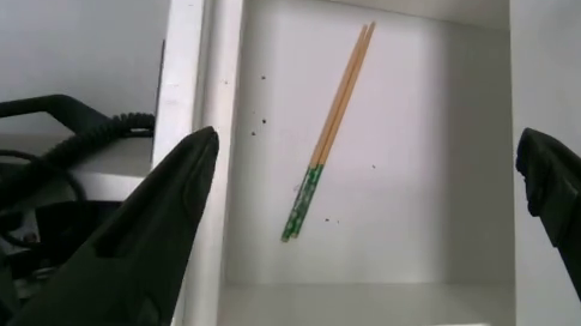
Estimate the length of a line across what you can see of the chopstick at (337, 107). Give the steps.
True size ≈ 23.7 cm
Edge pixels: (288, 240), (369, 25)
Apparent size = sqrt((369 - 288)^2 + (240 - 25)^2) = 230 px
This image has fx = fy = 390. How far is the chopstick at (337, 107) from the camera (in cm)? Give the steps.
Distance = focal length * true size / apparent size = 390 * 23.7 / 230 = 40.2 cm
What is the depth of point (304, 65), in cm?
39.7
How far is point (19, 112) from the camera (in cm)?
46.0
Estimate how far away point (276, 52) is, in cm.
39.2
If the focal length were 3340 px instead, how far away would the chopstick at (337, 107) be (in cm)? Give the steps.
Distance = focal length * true size / apparent size = 3340 * 23.7 / 230 = 344.2 cm
